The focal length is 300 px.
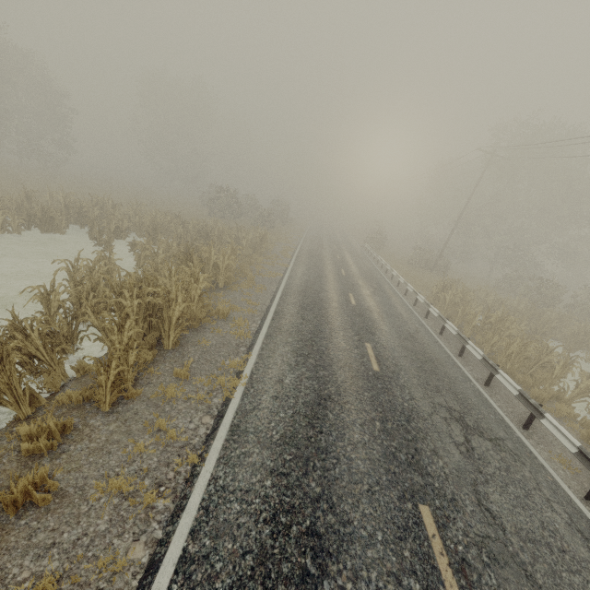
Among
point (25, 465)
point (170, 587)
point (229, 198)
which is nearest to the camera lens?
point (170, 587)

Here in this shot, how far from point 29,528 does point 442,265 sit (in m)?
33.4

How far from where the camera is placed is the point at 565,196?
3069 centimetres

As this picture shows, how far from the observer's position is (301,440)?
571 centimetres

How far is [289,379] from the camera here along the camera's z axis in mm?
7516

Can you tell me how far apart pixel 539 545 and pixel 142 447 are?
6709mm

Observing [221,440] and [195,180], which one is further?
[195,180]

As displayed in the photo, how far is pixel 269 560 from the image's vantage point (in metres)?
3.76

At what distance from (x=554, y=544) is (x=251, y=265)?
51.8 ft

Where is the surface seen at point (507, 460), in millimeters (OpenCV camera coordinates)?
(4713, 3670, 6543)

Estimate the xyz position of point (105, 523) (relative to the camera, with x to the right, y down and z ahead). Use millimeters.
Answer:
(-2526, 3042, 3934)

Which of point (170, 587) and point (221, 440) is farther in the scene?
point (221, 440)

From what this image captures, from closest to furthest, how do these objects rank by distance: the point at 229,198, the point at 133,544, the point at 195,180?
the point at 133,544 < the point at 229,198 < the point at 195,180

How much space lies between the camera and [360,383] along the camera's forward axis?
796 centimetres

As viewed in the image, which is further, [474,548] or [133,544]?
[474,548]

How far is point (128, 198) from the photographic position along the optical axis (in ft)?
98.6

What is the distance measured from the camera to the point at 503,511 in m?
5.23

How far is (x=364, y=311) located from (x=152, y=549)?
453 inches

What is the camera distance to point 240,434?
5578 millimetres
